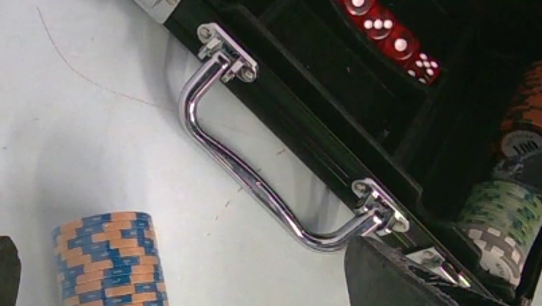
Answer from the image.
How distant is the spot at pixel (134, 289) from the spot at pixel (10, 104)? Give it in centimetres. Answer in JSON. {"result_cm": 10.1}
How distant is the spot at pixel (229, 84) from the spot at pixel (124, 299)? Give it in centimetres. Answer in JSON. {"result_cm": 12.9}
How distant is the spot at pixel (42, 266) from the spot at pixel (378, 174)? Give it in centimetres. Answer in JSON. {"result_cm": 16.0}
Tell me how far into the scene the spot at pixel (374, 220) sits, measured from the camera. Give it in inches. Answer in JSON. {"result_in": 11.3}
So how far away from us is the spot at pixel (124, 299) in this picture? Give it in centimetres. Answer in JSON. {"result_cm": 19.2}
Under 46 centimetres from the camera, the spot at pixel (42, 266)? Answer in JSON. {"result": true}
